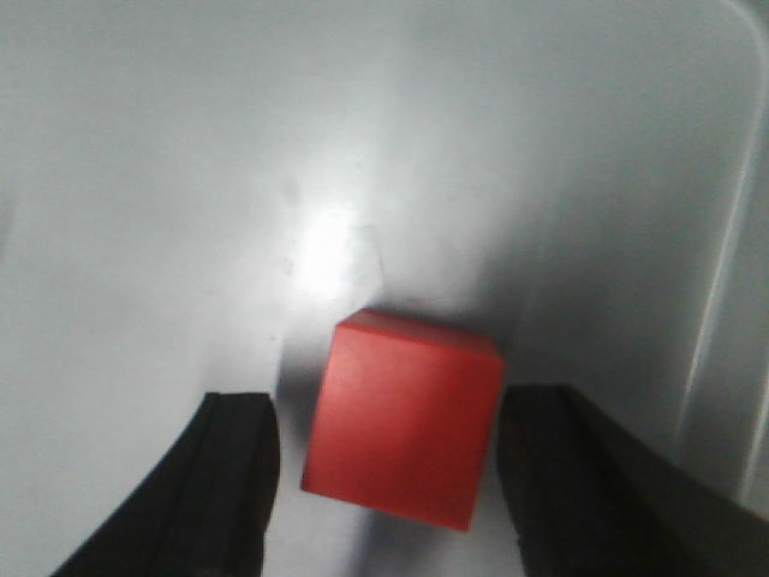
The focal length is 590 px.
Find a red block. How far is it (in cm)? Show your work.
Location: (406, 403)
Edge pixels: (320, 399), (487, 436)
Size in pixels = √((487 − 320)² + (436 − 399)²) = 171 px
Real size ≈ 3.3 cm
Distance from the camera = focal length × real size ÷ size in pixels = 590 × 3.3 ÷ 171 = 11.4 cm
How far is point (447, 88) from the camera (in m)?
0.162
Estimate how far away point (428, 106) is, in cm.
16.3
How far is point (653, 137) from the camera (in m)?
0.154
